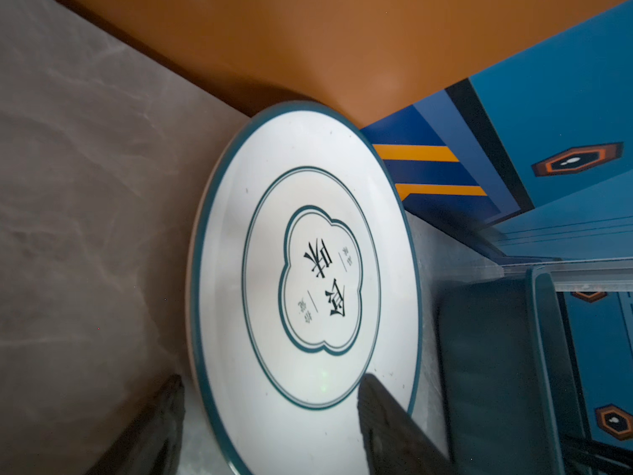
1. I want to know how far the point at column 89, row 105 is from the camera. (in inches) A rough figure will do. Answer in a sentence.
The point at column 89, row 105 is at a depth of 3 in.
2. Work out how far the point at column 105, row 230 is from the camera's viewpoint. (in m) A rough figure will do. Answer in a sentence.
Relative to the camera, the point at column 105, row 230 sits at a depth of 0.08 m.
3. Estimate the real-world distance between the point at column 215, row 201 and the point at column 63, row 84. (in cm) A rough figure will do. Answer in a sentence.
The point at column 215, row 201 and the point at column 63, row 84 sit about 6 cm from each other.
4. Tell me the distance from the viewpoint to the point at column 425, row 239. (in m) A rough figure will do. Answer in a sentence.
The camera is separated from the point at column 425, row 239 by 0.30 m.
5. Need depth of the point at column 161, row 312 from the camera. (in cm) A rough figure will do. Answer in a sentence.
The distance from the camera to the point at column 161, row 312 is 9 cm.
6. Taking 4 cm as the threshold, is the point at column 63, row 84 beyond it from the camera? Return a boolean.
true
